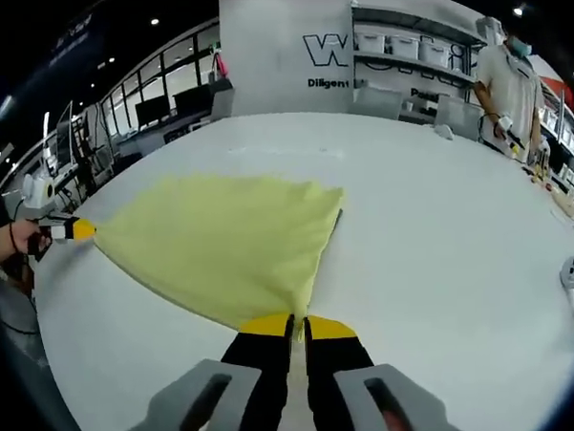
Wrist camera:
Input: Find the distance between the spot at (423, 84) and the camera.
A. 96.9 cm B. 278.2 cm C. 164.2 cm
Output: C. 164.2 cm
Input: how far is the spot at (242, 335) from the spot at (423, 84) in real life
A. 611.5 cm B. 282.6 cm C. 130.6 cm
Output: B. 282.6 cm
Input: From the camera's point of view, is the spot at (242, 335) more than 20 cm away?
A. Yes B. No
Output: B. No
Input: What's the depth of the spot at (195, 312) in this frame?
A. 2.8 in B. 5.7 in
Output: B. 5.7 in
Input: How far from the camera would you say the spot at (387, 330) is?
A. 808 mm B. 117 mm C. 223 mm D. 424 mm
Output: B. 117 mm
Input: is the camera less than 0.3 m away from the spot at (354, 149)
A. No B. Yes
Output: A. No
